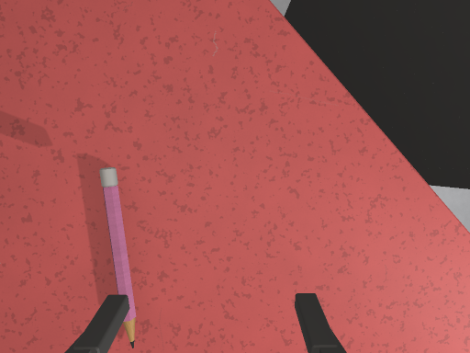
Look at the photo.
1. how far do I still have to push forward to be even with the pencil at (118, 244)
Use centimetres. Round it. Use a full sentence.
In the gripper's forward direction, the gap from the tips to the pencil at (118, 244) measures 5 centimeters.
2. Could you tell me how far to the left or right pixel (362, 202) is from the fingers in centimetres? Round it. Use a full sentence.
The off-center distance of pixel (362, 202) from the gripper centerline is 10 centimeters to the right.
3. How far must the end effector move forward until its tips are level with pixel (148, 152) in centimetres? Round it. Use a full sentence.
Ignoring sideways offset, pixel (148, 152) is ahead of the fingertips along the gripper's axis by 7 centimeters.
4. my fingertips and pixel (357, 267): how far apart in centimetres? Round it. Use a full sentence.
The gap between the jaw tips and pixel (357, 267) is about 12 centimeters.
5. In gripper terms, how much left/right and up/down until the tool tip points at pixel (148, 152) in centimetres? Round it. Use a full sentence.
For a straight-on approach to pixel (148, 152), shift the end effector 5 centimeters to the left and 5 centimeters up.
